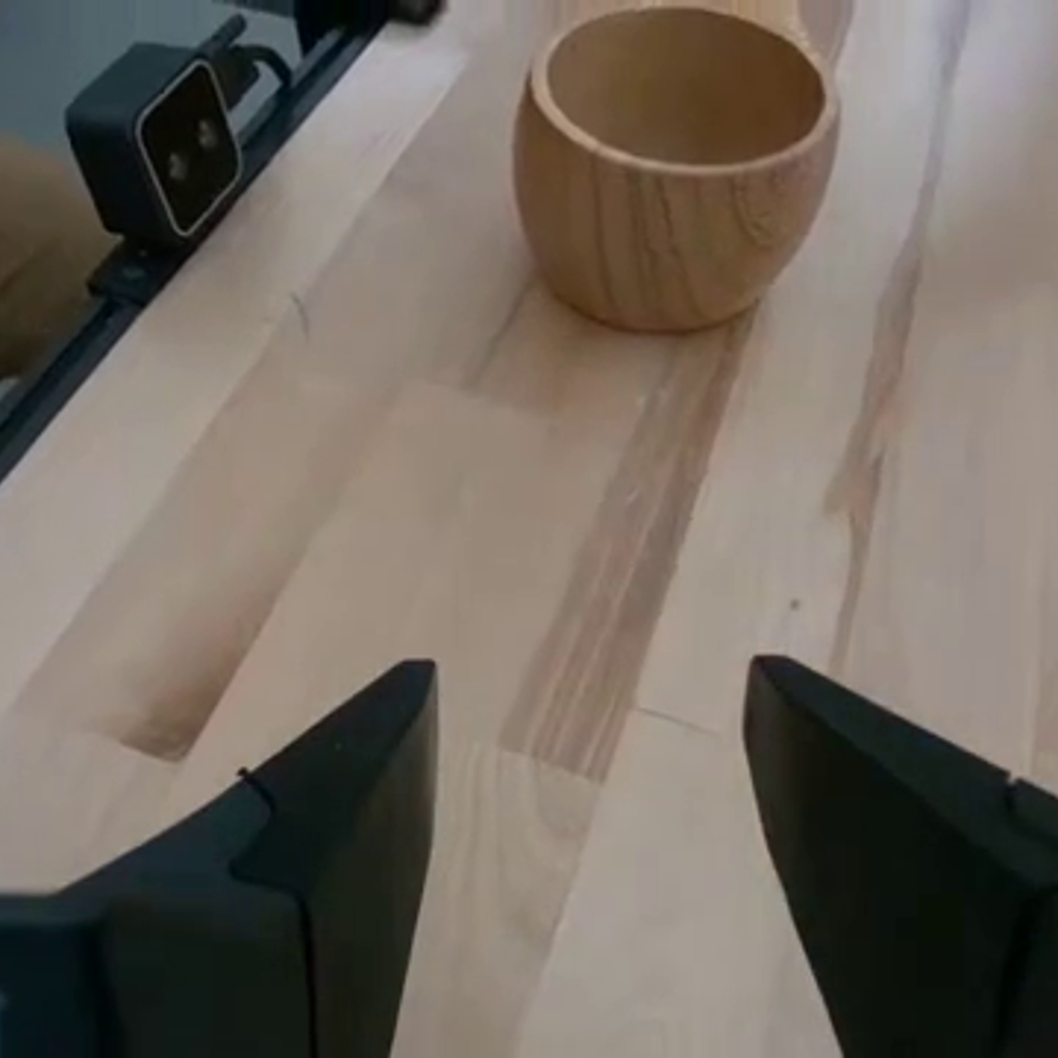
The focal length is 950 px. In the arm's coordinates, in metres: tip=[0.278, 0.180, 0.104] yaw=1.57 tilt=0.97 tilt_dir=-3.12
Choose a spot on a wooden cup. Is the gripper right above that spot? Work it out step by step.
Wooden cup: at (680, 107)
Going straight down, the gripper lands at: (562, 927)
Error right in the image ≈ 0.045 m
Error up in the image ≈ 0.244 m
Image right, in the arm's axes = (cos(yaw), sin(yaw)) = (cos(1.57), sin(1.57)) = (0.001, 1.000)
Image up, in the arm's axes = (-sin(yaw), cos(yaw)) = (-1.000, 0.001)
Move = error right × image right + error up × image up = 0.045 × (0.001, 1.000) + 0.244 × (-1.000, 0.001) = (-0.244, 0.045) m
New position = tip + move = (0.278, 0.180) + (-0.244, 0.045) = (0.034, 0.225) m
Distance to move = √((-0.244)² + 0.045²) = 0.248 m
Lined up (within 0.02 m)? 0.248 ≥ 0.02, so no
